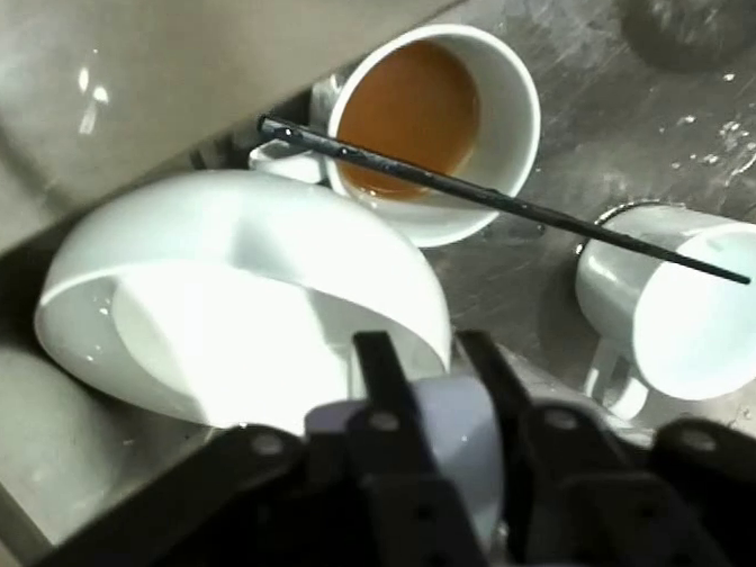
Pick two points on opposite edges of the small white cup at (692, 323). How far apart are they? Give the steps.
Real span ≈ 9.2 cm
Edges: (683, 209), (698, 399)
Span in pixels = sqrt((698 - 683)^2 + (399 - 209)^2) = 191 px
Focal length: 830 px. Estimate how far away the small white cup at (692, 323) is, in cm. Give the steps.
Distance from the camera = focal length * real span / span in pixels = 830 * 9.2 / 191 = 40.0 cm
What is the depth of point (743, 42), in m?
0.409
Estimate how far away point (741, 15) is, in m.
0.403
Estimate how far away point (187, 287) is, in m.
0.373
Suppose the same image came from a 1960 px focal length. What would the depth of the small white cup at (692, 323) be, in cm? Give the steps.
Distance from the camera = focal length * real span / span in pixels = 1960 * 9.2 / 191 = 94.4 cm
